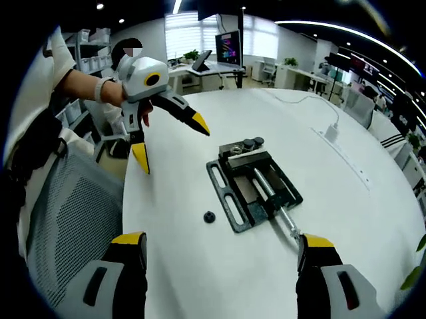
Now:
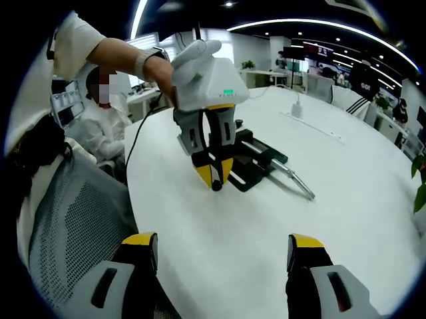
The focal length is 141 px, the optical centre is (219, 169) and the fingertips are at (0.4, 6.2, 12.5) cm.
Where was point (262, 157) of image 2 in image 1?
[270, 202]
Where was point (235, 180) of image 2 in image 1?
[232, 216]
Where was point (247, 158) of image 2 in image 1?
[254, 194]
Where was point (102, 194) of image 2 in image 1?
[97, 190]
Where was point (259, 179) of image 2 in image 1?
[259, 222]
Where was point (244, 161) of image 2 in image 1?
[248, 197]
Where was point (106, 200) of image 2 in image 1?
[101, 197]
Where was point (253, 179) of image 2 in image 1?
[252, 221]
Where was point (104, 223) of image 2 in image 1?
[97, 221]
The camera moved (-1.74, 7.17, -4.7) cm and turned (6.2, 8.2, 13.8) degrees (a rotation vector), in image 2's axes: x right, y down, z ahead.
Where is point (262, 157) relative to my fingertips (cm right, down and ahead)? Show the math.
Same point in image 1: (270, 202)
Lens distortion: small
Corrected for the turn = (270, 202) rotated by (-6.2, -8.2, -13.8) degrees = (257, 206)
Disparity in y = 206 - 157 = 49 px
Pixels from centre = 206 - 169 = 37 px
Depth = (focal length × move down - pixels from centre × move ahead) / disparity = (141 × 7.17 - 37 × (-4.7)) / 49 = (1010.97 - (-173.9)) / 49 = 1184.87 / 49 = 24.2 cm
Right of the camera ≈ 7.6 cm
Down from the camera ≈ -2.0 cm
From the fingertips = (right, down, depth) - fingertips = (7.6, -2.0, 24.2) - (0.4, 6.2, 12.5) = (7.2, -8.2, 11.7) cm
Between the fingers? no
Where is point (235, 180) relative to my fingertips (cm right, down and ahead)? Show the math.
Same point in image 1: (232, 216)
Lens distortion: small
Corrected for the turn = (232, 216) rotated by (-6.2, -8.2, -13.8) degrees = (225, 231)
Disparity in y = 231 - 180 = 51 px
Pixels from centre = 231 - 169 = 62 px
Depth = (focal length × move down - pixels from centre × move ahead) / disparity = (141 × 7.17 - 62 × (-4.7)) / 51 = (1010.97 - (-291.4)) / 51 = 1302.37 / 51 = 25.5 cm
Right of the camera = (x - centre x) × depth / focal length = (235 - 219) × 25.5 / 141 = 2.9 cm
Down from the camera = (y - centre y) × depth / focal length = (180 - 169) × 25.5 / 141 = 2.0 cm
From the fingertips = (right, down, depth) - fingertips = (2.9, 2.0, 25.5) - (0.4, 6.2, 12.5) = (2.5, -4.2, 13.0) cm
Between the fingers? no
